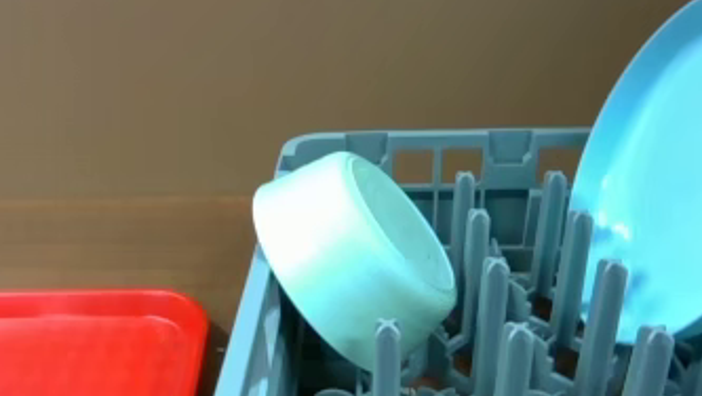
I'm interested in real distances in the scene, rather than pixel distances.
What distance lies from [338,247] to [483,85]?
1.061 feet

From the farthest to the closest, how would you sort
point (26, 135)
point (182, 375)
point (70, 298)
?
point (26, 135), point (70, 298), point (182, 375)

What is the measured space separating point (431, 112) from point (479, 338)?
28.8 cm

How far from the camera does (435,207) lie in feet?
1.564

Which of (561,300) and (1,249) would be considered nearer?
(561,300)

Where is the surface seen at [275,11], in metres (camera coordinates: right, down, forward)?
(-0.063, -0.152, 0.557)

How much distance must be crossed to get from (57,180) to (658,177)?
49.0cm

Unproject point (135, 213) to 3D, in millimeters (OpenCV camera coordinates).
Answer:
(-192, 14, 591)

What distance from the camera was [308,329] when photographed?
36.1 centimetres

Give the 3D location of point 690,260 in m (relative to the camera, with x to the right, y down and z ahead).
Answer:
(0.164, 0.031, 0.356)

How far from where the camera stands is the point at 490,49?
57.5cm

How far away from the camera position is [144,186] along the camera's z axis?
2.025ft

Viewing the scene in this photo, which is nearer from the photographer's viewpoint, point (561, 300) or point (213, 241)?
point (561, 300)

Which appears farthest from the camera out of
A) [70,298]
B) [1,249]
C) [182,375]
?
[1,249]

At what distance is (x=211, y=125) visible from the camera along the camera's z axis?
595 mm

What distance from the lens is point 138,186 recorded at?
61.7 centimetres

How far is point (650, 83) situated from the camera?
42.3cm

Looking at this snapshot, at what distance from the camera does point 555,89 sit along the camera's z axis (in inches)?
23.21

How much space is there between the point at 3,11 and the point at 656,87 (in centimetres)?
49.6

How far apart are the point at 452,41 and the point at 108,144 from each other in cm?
31.1

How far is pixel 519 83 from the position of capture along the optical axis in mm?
586

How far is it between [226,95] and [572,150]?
0.282m

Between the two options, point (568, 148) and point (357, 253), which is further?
point (568, 148)
